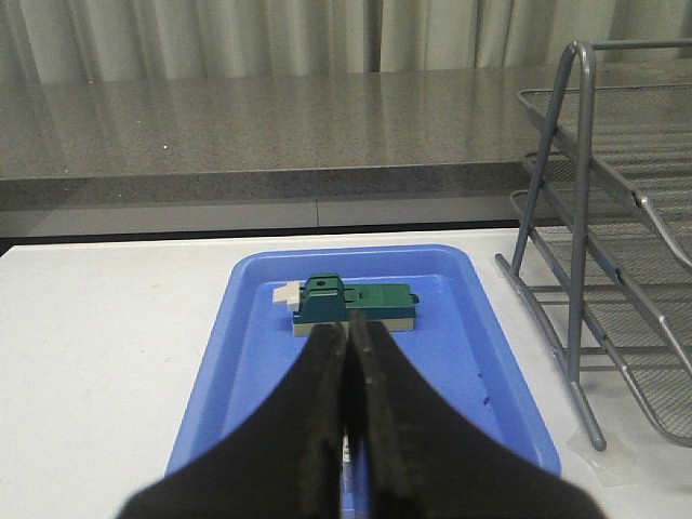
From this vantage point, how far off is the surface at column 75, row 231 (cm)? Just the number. 70.7
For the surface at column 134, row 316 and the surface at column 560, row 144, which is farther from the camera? surface at column 134, row 316
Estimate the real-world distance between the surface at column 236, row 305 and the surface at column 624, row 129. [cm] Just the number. 43.8
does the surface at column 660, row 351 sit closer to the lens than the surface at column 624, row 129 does yes
